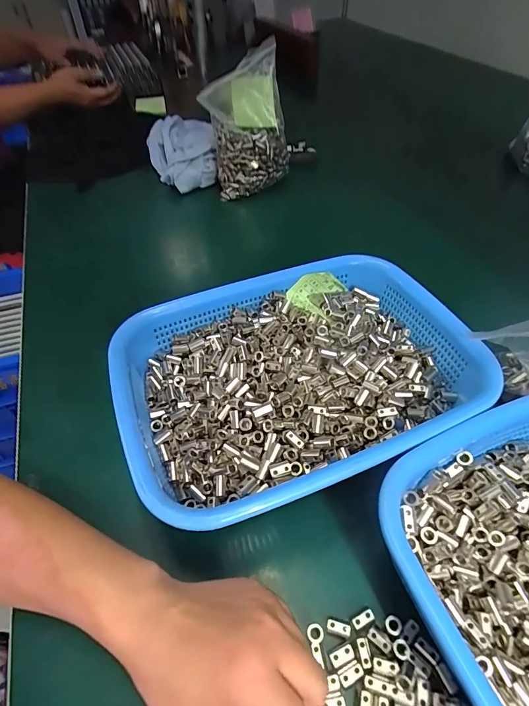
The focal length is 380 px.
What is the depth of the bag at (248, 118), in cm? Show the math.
Edges: (248, 51), (265, 188)
Real size ≈ 21.5 cm
Apparent size = √((265 − 248)² + (188 − 51)²) = 138 px
Depth = focal length × real size / apparent size = 380 × 21.5 / 138 = 59.2 cm
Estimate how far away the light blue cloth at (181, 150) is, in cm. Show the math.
Edges: (181, 117), (181, 194)
Real size ≈ 13.8 cm
Apparent size = 194 − 117 = 77 px
Depth = focal length × real size / apparent size = 380 × 13.8 / 77 = 68.1 cm
